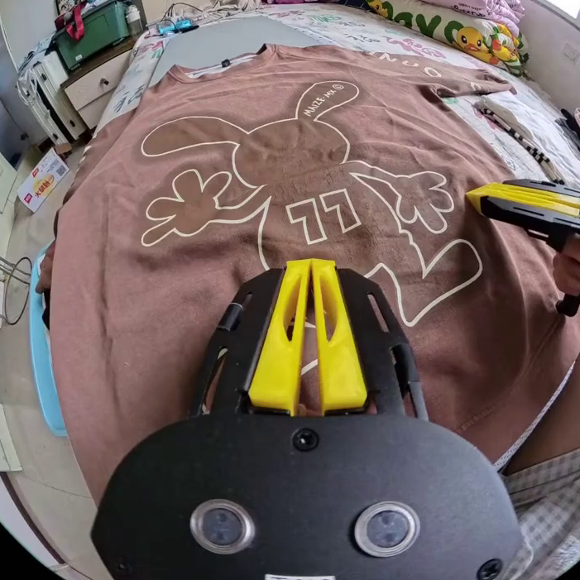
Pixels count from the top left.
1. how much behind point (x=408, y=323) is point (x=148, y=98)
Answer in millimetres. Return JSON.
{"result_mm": 130}
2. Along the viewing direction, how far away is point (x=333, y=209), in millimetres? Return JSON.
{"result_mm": 186}
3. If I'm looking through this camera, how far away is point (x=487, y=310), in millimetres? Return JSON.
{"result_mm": 149}
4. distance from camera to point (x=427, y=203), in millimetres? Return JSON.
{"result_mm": 183}
